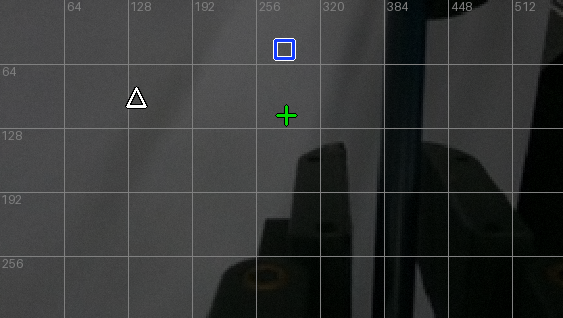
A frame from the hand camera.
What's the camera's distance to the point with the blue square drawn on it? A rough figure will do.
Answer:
7 inches
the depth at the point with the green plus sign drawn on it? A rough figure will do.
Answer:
6 inches
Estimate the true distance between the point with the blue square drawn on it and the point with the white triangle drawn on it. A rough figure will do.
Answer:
2 inches
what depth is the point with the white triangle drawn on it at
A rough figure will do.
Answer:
6 inches
